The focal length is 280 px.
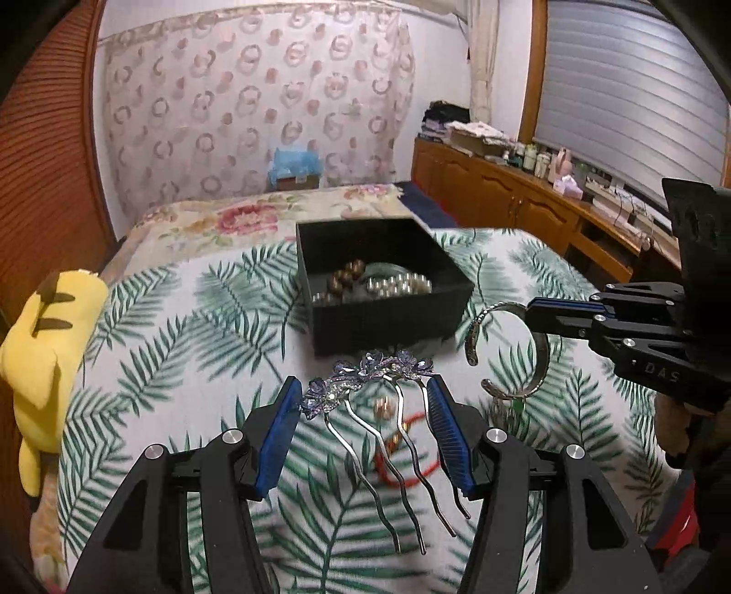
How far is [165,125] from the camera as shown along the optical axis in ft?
4.01

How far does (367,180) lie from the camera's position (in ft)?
6.81

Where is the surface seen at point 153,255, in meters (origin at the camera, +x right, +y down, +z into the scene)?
(-0.733, -0.192, 0.760)

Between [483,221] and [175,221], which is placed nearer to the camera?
[175,221]

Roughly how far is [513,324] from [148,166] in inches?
88.59

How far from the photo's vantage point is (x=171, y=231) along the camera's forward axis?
904 mm

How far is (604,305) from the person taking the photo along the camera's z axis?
13.2 cm

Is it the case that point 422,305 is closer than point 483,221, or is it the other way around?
point 422,305

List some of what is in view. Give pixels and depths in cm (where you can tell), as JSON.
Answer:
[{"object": "wooden dresser", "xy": [526, 206], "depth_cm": 125.5}, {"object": "silver hair comb", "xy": [368, 376], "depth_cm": 12.4}, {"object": "yellow plush toy", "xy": [45, 347]}, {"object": "open black box", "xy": [384, 283], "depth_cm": 26.3}]

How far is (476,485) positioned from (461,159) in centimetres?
198.1

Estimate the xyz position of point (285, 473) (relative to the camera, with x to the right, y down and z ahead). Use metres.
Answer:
(-0.049, 0.100, 0.148)

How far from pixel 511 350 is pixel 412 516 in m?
0.17

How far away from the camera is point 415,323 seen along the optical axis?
0.22m

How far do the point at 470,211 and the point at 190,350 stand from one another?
182.7 cm

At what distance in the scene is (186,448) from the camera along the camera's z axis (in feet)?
0.48

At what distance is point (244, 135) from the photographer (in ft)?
5.08

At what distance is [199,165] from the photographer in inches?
60.48

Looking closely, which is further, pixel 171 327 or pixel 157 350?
pixel 171 327
